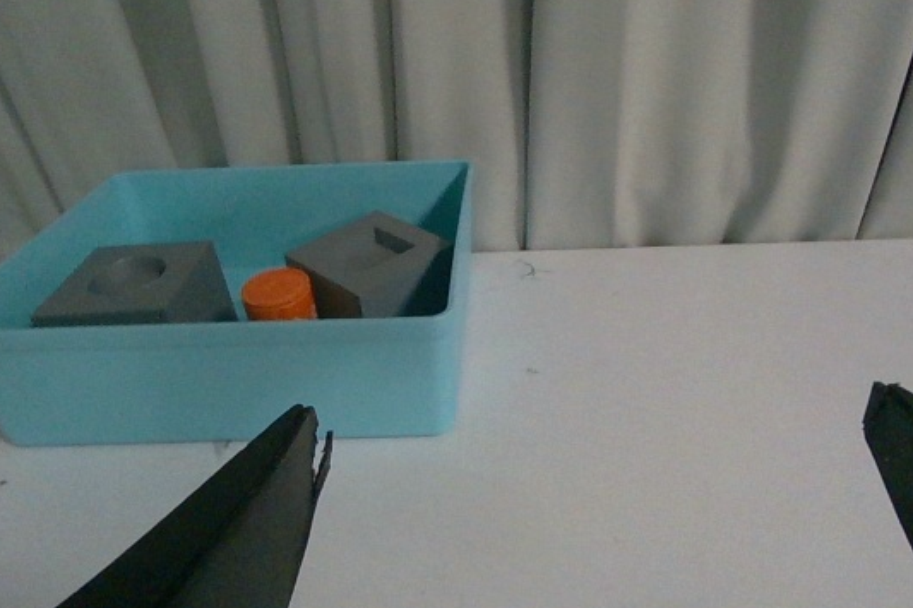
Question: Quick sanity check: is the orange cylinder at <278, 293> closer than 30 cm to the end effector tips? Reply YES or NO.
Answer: NO

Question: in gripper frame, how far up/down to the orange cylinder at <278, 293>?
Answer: down by 17.8 cm

